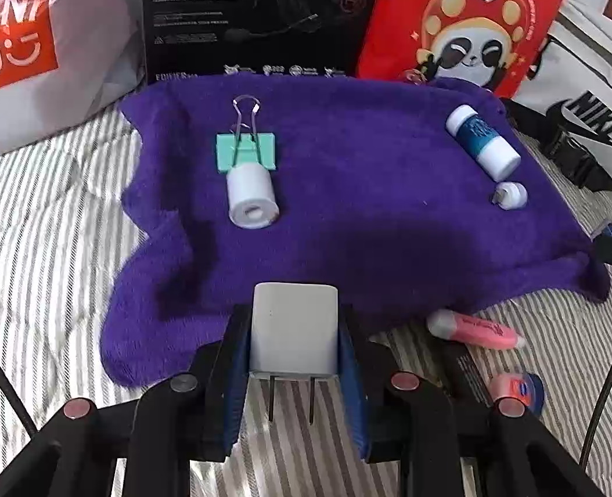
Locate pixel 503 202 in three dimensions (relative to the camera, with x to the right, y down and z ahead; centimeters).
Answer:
(17.4, -3.8, 27.7)

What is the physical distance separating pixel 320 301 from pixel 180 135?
185 mm

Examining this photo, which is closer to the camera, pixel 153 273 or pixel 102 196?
pixel 153 273

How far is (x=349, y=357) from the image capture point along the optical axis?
0.09 metres

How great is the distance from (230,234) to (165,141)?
7.7 cm

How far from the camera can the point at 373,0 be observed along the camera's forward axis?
0.26 meters

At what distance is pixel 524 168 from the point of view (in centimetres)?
29.4

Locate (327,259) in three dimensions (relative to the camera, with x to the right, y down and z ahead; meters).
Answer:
(0.014, 0.007, 0.224)

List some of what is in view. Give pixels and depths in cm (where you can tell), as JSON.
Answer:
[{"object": "small pink tin", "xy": [517, 390]}, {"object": "white wall charger", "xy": [294, 326], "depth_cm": 10.5}, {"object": "small white plug", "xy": [511, 195], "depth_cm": 27.0}, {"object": "pink tube", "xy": [475, 329], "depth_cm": 19.7}, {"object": "striped bedding", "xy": [25, 262], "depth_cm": 18.4}, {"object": "white roll", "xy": [252, 198], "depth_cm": 20.4}]

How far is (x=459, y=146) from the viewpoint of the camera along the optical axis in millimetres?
320

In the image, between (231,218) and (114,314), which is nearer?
(114,314)

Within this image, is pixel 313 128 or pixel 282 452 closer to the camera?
pixel 282 452

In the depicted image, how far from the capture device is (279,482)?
15.3cm

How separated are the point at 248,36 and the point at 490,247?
27.2cm

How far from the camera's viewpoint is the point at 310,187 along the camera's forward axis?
0.830 feet

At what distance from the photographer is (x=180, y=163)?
226 mm

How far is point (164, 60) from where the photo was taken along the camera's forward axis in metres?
0.27

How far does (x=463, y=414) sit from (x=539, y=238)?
271 millimetres
